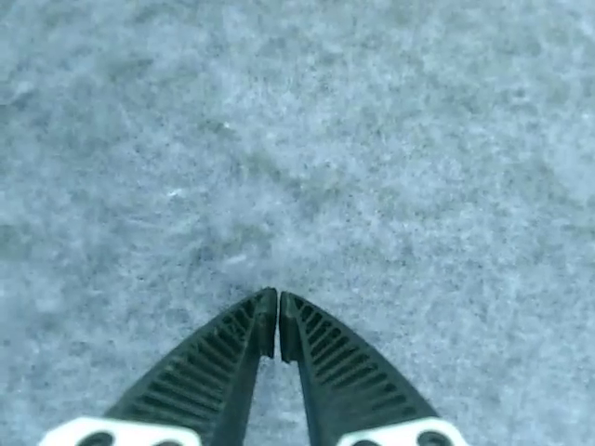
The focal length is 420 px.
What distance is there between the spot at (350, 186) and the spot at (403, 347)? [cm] 5.4 cm
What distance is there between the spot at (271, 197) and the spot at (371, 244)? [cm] 3.7 cm
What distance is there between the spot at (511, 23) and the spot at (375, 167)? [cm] 7.1 cm
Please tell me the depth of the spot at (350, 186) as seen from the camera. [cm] 13.9 cm
